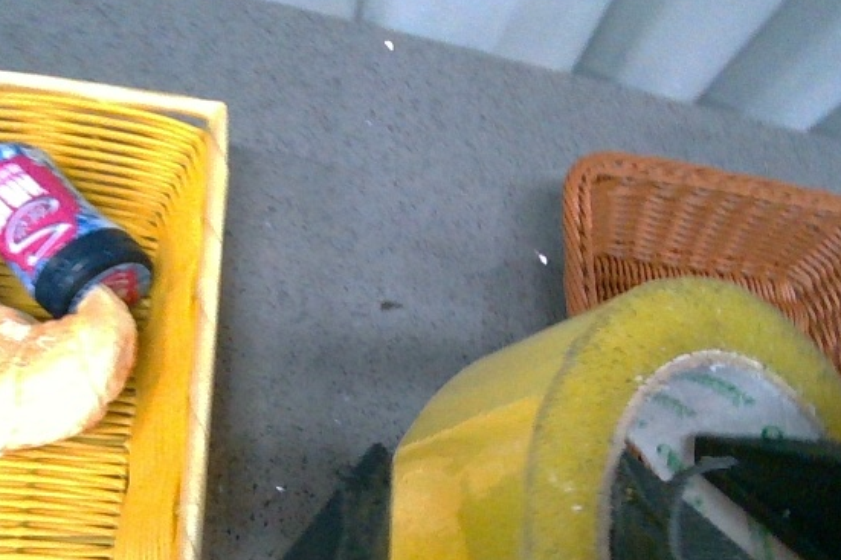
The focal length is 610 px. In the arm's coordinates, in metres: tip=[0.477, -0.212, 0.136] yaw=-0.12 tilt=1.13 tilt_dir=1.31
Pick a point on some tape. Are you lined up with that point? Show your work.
Tape: at (478, 498)
Spot straight below the gripper: (492, 465)
Gap right in the picture ≈ -0.002 m
Gap up in the picture ≈ -0.006 m
Picture right, in the arm's axes = (cos(yaw), sin(yaw)) = (cos(-0.12), sin(-0.12)) = (0.993, -0.120)
Picture up, in the arm's axes = (-sin(yaw), cos(yaw)) = (0.120, 0.993)
Move = gap right × picture right + gap up × picture up = -0.002 × (0.993, -0.120) + (-0.006) × (0.120, 0.993) = (-0.003, -0.006) m
New position = tip + move = (0.477, -0.212) + (-0.003, -0.006) = (0.474, -0.218) m
Distance to move = √((-0.003)² + (-0.006)²) = 0.007 m
Lined up (within 0.02 m)? 0.007 < 0.02, so yes
